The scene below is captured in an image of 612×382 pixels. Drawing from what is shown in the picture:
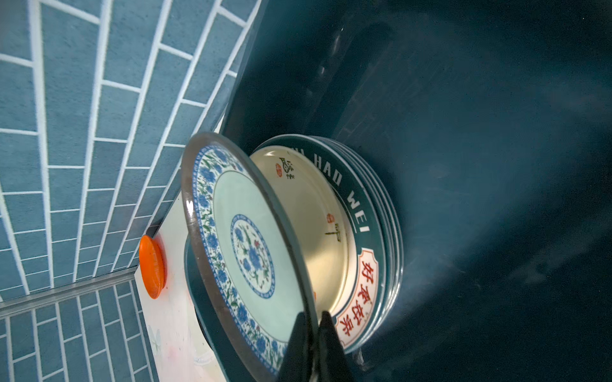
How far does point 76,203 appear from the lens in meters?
0.378

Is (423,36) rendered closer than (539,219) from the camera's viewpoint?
No

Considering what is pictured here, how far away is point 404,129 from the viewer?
166 millimetres

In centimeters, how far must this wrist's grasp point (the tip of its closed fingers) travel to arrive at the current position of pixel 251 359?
9.1

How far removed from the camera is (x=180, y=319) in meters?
0.489

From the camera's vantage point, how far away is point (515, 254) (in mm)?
131

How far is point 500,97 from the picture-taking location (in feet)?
0.427

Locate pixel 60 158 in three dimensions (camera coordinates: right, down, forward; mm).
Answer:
(-344, -53, 295)

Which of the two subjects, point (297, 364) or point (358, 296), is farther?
point (358, 296)

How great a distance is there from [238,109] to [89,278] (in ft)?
2.762

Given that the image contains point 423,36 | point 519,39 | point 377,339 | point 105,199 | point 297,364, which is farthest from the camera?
point 105,199

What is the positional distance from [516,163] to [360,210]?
0.311ft

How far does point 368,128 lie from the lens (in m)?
0.183

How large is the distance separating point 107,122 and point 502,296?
0.442m

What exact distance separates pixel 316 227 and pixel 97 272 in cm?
83.9

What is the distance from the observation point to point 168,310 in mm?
538

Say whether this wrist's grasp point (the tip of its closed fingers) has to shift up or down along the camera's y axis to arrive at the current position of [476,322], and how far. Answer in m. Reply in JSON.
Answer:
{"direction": "down", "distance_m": 0.024}

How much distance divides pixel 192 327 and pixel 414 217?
0.495 m

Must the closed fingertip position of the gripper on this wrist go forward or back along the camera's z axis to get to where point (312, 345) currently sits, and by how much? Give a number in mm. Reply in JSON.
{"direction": "back", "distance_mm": 17}

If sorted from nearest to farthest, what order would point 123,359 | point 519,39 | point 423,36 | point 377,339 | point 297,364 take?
point 297,364 → point 519,39 → point 423,36 → point 377,339 → point 123,359

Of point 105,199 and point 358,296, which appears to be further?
point 105,199

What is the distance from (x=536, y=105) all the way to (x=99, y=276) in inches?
40.04

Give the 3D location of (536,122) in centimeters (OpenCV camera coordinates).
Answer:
(12.7, -4.1, 12.1)

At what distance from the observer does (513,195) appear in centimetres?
13.0

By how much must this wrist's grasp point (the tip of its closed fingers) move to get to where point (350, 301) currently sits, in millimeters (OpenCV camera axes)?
(30, 20, 64)

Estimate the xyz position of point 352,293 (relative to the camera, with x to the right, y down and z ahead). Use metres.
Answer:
(0.030, 0.064, 0.157)

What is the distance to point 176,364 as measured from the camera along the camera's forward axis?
1.745ft
